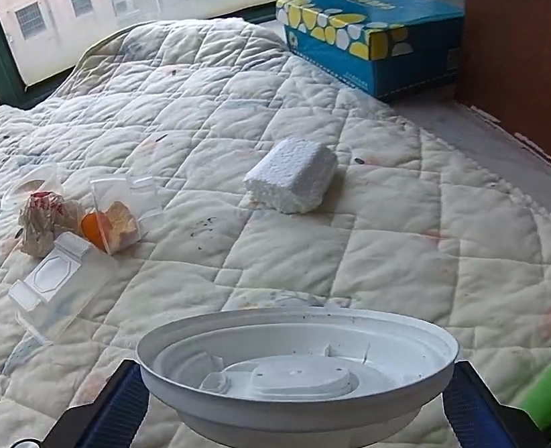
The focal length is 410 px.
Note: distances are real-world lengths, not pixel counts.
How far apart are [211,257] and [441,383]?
22.0 cm

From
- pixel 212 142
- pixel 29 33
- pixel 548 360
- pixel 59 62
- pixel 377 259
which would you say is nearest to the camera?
pixel 548 360

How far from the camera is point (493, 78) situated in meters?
0.351

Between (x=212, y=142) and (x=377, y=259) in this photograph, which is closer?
(x=377, y=259)

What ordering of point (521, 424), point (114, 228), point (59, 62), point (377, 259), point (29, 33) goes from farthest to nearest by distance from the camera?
point (59, 62), point (29, 33), point (114, 228), point (377, 259), point (521, 424)

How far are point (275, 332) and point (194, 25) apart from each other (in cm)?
59.5

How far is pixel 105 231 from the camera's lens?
0.298 metres

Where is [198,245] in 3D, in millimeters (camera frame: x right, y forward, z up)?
(-58, 304, -16)

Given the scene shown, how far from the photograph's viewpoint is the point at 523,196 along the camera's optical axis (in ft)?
0.961

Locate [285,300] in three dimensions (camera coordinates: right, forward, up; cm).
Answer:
(0.6, 25.7, -4.8)

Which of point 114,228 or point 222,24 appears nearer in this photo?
point 114,228

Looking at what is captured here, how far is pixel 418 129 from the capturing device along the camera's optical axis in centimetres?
37.6

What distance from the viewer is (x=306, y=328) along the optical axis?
0.148 m

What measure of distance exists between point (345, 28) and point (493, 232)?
264mm

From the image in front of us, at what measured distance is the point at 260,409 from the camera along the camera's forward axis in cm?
8.1

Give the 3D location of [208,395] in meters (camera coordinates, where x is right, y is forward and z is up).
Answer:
(-0.015, 0.084, -0.037)

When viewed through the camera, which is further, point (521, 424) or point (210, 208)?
point (210, 208)

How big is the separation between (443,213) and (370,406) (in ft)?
0.783

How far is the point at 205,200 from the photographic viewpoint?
338 mm

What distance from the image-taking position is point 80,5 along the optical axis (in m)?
0.592

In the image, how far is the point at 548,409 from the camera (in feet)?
0.425

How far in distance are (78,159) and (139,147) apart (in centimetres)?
8.0

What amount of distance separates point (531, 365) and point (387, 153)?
21.6cm
